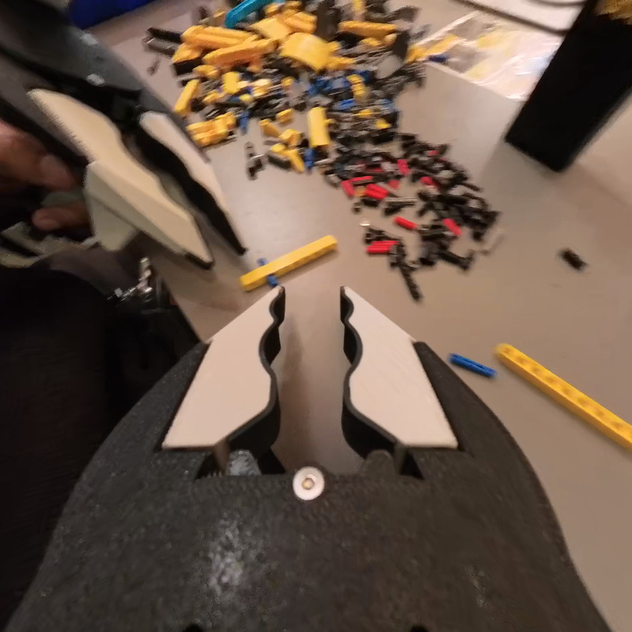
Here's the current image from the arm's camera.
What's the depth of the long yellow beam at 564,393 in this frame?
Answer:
Roughly 14.0 centimeters.
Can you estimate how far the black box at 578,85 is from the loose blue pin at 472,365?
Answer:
They're about 20.1 centimeters apart.
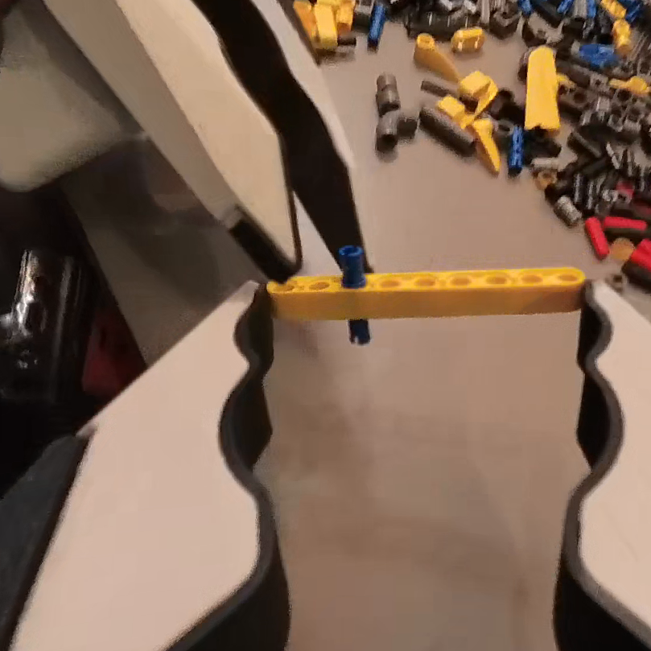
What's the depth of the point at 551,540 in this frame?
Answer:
Roughly 16.3 centimeters.
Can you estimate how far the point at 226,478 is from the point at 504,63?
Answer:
They're about 25.1 centimeters apart.
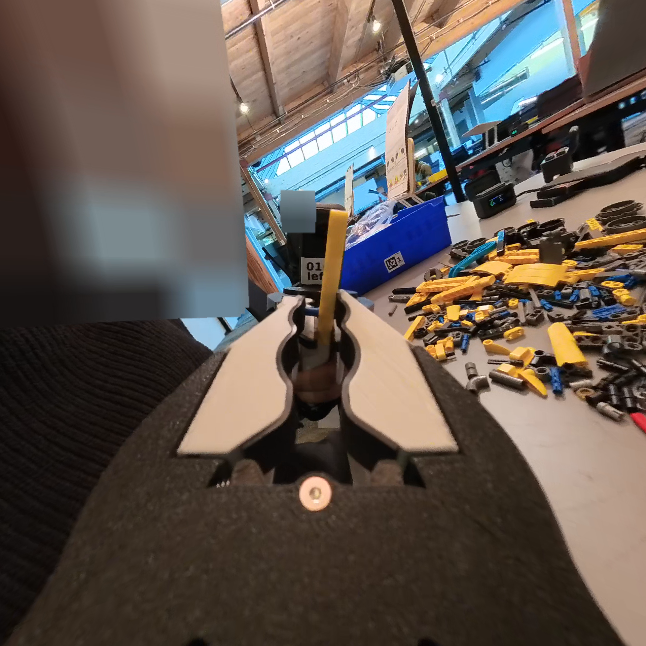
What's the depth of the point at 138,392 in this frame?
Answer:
Roughly 21.7 centimeters.
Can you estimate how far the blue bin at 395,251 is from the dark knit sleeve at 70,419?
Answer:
They're about 54.4 centimeters apart.
